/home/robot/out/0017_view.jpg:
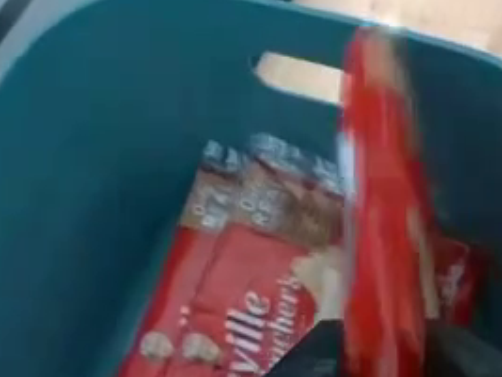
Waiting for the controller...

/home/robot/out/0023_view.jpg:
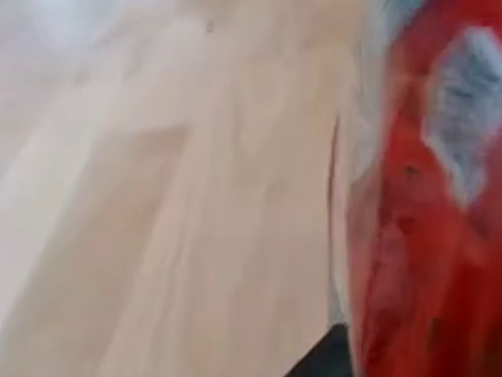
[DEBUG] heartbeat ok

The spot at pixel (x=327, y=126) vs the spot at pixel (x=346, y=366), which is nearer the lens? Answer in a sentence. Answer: The spot at pixel (x=346, y=366) is closer to the camera.
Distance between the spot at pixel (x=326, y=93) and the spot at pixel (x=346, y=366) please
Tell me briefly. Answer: About 218 mm, straight-line.
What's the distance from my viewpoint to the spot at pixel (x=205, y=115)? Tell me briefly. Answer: 303 mm or so.
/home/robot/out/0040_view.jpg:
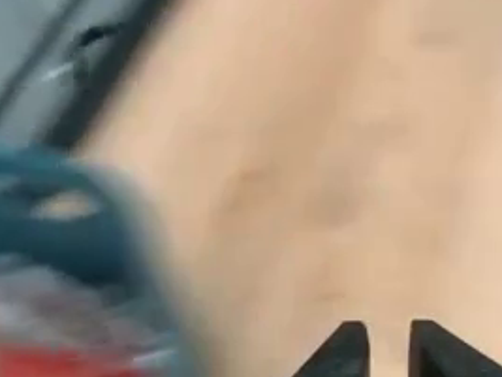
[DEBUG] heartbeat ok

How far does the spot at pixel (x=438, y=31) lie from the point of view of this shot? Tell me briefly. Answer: Depth: 402 mm.
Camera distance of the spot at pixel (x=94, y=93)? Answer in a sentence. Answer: I'd say 443 mm.
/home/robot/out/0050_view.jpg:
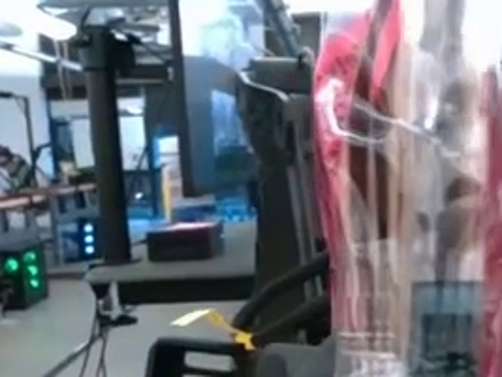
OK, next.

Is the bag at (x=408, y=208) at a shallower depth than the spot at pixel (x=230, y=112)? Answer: yes
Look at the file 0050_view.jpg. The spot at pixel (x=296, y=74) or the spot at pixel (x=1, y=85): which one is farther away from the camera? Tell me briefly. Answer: the spot at pixel (x=1, y=85)
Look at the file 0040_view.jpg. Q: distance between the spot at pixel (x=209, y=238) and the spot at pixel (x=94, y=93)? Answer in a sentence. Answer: My estimate is 149 mm.
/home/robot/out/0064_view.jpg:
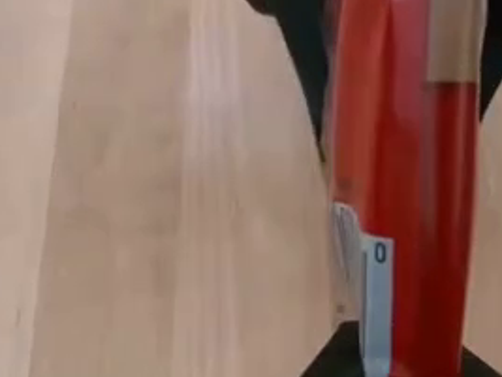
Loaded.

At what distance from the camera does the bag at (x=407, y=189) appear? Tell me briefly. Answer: Approximately 60 mm.
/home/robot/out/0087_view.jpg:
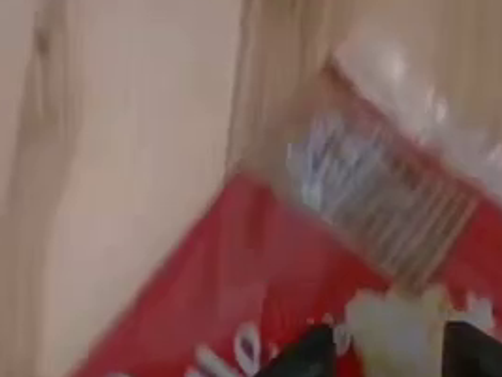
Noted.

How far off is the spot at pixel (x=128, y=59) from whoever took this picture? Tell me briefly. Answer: About 154 mm.
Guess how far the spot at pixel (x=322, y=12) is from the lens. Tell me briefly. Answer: Somewhere near 154 mm.
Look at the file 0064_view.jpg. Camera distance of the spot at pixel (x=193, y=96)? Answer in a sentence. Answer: I'd say 244 mm.
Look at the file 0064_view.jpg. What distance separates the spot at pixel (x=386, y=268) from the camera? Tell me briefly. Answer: Roughly 62 mm from the viewpoint.
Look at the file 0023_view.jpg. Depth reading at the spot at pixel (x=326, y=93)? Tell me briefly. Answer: 288 mm from the camera.
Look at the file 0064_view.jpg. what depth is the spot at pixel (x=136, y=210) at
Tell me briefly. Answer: Somewhere near 227 mm.
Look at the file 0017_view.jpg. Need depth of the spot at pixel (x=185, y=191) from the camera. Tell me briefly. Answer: 283 mm from the camera.
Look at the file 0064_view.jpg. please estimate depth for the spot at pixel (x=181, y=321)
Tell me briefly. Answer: Depth: 211 mm.
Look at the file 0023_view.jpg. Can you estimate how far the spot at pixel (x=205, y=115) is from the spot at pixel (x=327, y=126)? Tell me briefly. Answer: Roughly 66 mm.
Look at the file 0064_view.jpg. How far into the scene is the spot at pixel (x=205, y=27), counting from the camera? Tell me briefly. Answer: Around 255 mm.
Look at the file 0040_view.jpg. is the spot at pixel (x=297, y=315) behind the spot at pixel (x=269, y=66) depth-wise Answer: no
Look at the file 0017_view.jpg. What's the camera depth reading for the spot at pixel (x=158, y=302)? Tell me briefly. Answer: About 245 mm.
